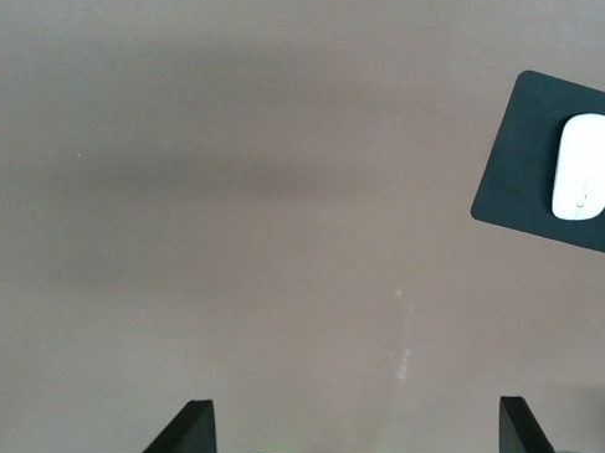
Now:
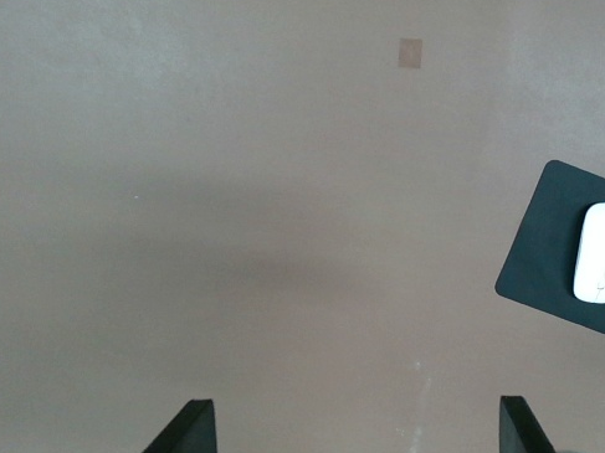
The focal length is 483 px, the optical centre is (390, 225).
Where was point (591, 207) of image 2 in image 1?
[569, 121]
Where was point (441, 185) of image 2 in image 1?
[404, 110]
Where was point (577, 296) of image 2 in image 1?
[555, 214]
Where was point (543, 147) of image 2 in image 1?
[514, 55]
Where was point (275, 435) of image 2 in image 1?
[269, 366]
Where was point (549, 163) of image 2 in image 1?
[522, 74]
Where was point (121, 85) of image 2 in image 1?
[26, 29]
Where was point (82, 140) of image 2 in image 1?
[3, 98]
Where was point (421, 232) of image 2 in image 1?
[388, 163]
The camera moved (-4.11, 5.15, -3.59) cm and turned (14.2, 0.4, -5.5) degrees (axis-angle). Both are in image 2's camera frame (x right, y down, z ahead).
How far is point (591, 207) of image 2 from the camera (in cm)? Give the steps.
In image 1: (569, 121)
Lens distortion: small
Without the rotation = (569, 121) rotated by (-14.2, -0.4, 5.5) degrees = (565, 259)
Parallax in y = 259 - 207 = 52 px
Pixels from centre = 259 - 225 = 34 px
Depth = (focal length × move down - pixels from centre × move ahead) / parallax = (483 × 5.15 - 34 × (-3.59)) / 52 = (2487.45 - (-122.06)) / 52 = 2609.51 / 52 = 50.2 cm
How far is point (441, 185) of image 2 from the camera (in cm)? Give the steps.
In image 1: (404, 110)
Lens distortion: small
Without the rotation = (404, 110) rotated by (-14.2, -0.4, 5.5) degrees = (405, 233)
Parallax in y = 233 - 185 = 48 px
Pixels from centre = 233 - 225 = 8 px
Depth = (focal length × move down - pixels from centre × move ahead) / parallax = (483 × 5.15 - 8 × (-3.59)) / 48 = (2487.45 - (-28.72)) / 48 = 2516.17 / 48 = 52.4 cm
